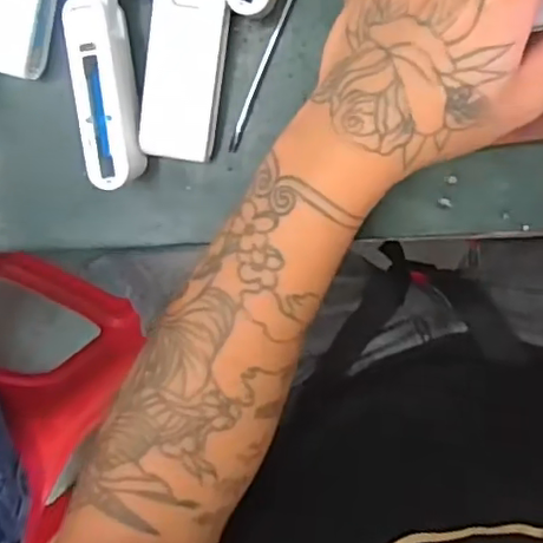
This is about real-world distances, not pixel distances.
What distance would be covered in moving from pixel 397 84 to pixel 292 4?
110 millimetres

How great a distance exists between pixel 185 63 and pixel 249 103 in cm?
4.6

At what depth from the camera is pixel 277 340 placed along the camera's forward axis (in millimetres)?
341

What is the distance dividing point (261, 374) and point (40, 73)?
21.1 cm

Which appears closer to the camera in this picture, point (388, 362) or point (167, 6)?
point (167, 6)

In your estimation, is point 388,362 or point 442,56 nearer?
point 442,56

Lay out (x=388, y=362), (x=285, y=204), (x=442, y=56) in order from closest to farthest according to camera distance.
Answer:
(x=442, y=56)
(x=285, y=204)
(x=388, y=362)

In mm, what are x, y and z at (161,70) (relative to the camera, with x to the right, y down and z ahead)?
(-60, -109, 360)

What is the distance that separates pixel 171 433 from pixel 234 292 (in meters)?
0.075

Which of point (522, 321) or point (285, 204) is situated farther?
point (522, 321)

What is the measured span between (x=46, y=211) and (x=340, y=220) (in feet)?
0.613

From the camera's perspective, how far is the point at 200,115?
36.5 cm

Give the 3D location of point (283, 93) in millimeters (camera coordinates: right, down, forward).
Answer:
(7, -102, 386)

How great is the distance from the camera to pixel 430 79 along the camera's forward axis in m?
0.281

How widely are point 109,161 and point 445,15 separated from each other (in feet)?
0.616

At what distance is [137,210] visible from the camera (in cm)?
40.3

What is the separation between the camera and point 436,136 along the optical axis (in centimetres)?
29.5

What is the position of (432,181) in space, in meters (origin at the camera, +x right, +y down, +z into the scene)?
(0.088, -0.051, 0.384)

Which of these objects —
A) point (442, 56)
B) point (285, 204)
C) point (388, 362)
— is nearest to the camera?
point (442, 56)

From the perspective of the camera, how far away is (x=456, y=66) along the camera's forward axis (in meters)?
0.275

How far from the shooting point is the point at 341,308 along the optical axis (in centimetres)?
56.0

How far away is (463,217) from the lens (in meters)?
0.386

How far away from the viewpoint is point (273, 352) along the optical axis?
0.345 meters
